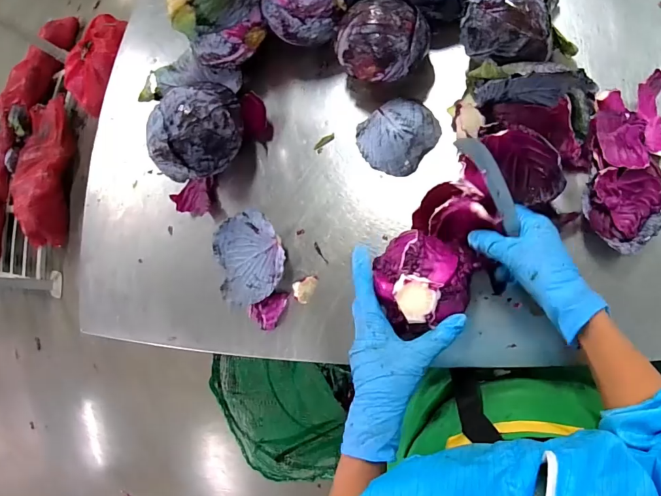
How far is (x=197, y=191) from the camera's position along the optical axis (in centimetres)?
59.1

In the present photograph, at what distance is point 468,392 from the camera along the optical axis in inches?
16.85

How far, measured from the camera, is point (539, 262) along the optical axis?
0.34 m

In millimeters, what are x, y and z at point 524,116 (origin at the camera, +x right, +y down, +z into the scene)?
(215, -155, 426)

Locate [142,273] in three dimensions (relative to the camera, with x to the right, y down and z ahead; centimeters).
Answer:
(-30.7, 3.7, 62.4)

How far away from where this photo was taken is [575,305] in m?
0.32

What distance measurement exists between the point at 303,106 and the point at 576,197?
0.38 m

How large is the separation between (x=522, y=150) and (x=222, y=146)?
1.158 feet

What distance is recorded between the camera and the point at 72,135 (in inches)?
72.56

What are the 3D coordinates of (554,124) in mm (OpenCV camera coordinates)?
(251, -148, 420)

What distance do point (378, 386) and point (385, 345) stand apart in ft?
0.13

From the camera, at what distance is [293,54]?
594mm

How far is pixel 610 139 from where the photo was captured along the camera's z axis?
39.7 centimetres

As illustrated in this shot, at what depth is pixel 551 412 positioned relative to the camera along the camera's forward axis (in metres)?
0.36

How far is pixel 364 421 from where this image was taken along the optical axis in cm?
36.0
